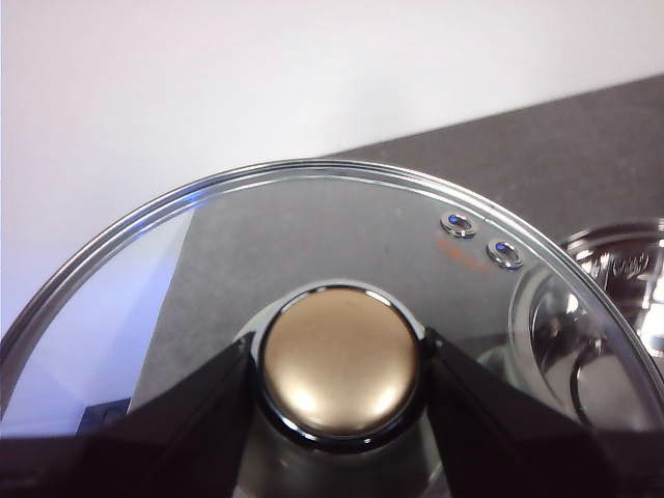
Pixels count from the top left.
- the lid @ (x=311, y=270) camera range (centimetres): 63.0
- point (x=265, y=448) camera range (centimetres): 11.9
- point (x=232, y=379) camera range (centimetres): 10.2
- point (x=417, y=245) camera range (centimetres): 57.2
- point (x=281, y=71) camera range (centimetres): 77.9
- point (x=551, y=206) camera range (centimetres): 65.1
